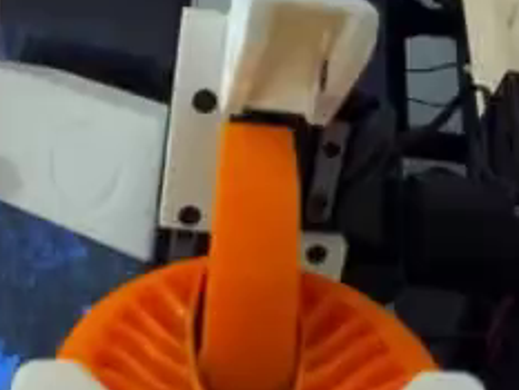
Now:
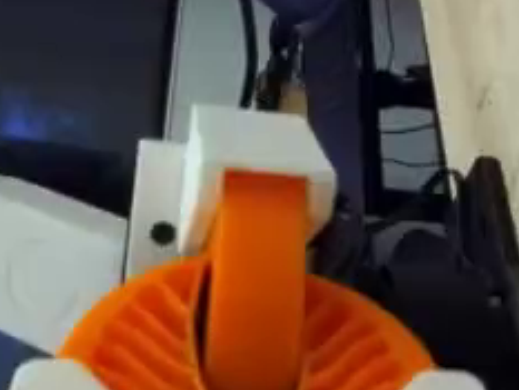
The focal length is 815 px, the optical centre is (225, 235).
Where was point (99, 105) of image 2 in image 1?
[118, 40]
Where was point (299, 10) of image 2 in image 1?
out of view
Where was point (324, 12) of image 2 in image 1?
out of view
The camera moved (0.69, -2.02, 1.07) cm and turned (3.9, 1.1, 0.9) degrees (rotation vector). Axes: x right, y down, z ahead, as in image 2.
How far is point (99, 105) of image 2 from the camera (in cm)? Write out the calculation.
Same point in image 1: (118, 40)
Lens distortion: small
With the camera's turn undone = (118, 40) rotated by (-3.9, -1.1, -0.9) degrees = (101, 99)
Shift in y = 99 - 105 = -6 px, too small to triangulate
Estimated depth ≈ 257.0 cm
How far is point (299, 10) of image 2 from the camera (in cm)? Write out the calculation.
Same point in image 1: out of view, so can't triangulate
Estimated depth ≈ 100.8 cm
